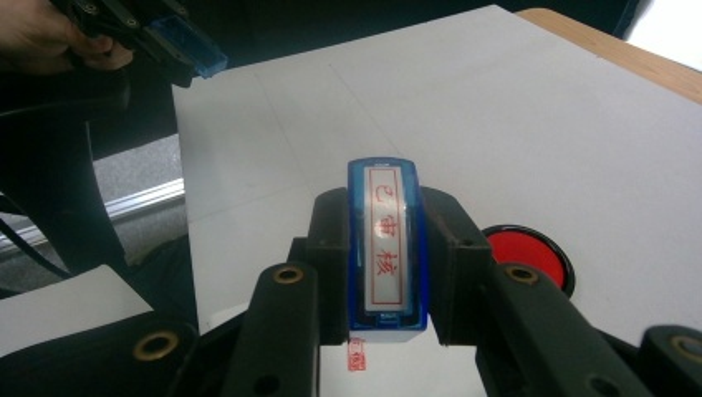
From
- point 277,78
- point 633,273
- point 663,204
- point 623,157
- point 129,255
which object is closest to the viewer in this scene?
point 633,273

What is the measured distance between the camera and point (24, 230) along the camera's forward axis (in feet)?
4.24

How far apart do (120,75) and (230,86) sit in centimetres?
13.4

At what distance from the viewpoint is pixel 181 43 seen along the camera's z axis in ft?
0.82

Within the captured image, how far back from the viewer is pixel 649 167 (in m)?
0.30

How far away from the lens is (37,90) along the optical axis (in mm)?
307

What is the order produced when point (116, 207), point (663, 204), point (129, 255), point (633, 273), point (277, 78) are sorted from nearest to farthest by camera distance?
point (633, 273), point (663, 204), point (277, 78), point (129, 255), point (116, 207)

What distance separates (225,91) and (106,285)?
259 mm

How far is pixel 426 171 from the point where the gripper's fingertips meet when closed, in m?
0.22

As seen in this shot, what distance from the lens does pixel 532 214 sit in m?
0.28

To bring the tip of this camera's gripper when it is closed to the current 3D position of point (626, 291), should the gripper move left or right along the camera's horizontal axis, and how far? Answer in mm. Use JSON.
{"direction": "right", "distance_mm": 171}

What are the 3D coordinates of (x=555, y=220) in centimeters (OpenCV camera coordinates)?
(15.8, 1.7, 27.4)

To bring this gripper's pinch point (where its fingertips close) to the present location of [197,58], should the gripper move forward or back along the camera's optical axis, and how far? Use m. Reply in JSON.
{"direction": "forward", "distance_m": 0.135}

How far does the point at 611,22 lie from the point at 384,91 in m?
1.56

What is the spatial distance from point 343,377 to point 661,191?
0.29 m

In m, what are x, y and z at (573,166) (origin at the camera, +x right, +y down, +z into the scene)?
(0.196, -0.029, 0.312)

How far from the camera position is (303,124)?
0.38 metres

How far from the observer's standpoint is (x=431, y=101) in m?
0.39

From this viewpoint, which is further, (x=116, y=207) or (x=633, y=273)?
(x=116, y=207)

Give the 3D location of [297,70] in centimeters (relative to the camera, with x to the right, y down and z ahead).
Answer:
(-6.8, -16.7, 46.5)

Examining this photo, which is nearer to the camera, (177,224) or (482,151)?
(482,151)

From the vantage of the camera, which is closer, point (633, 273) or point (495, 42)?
point (633, 273)

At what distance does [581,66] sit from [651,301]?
11.94 inches

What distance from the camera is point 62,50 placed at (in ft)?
0.94

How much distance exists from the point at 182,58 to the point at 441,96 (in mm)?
267

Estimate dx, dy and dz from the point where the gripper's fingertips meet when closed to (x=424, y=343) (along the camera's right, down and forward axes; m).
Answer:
(0.037, 0.080, 0.108)

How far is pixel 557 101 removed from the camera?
1.233 feet
